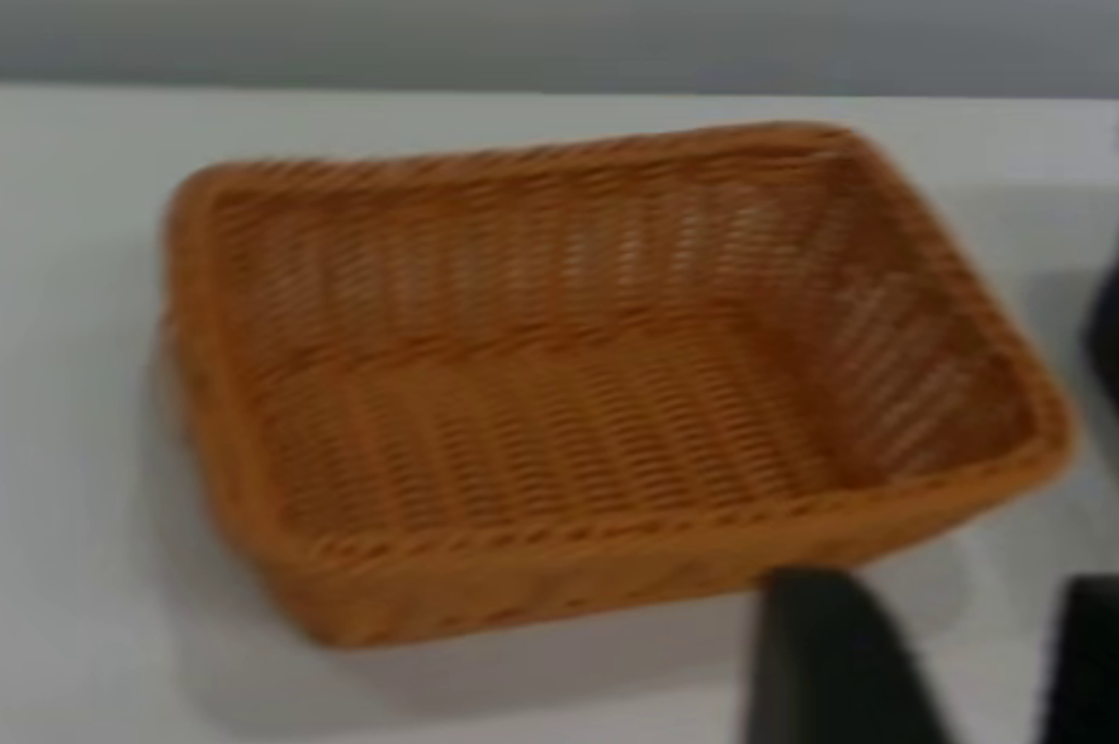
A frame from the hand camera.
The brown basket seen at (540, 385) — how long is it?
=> 29.7 centimeters
